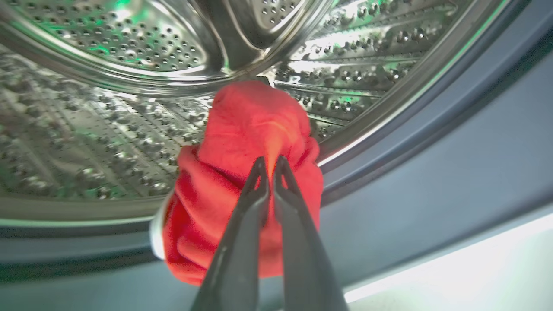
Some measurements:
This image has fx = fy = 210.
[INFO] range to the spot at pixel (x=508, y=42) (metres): 0.116
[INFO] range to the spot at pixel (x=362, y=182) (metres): 0.171
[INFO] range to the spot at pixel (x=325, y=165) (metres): 0.198
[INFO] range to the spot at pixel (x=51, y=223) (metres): 0.120
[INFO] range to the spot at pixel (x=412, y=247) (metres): 0.134
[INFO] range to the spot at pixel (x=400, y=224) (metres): 0.142
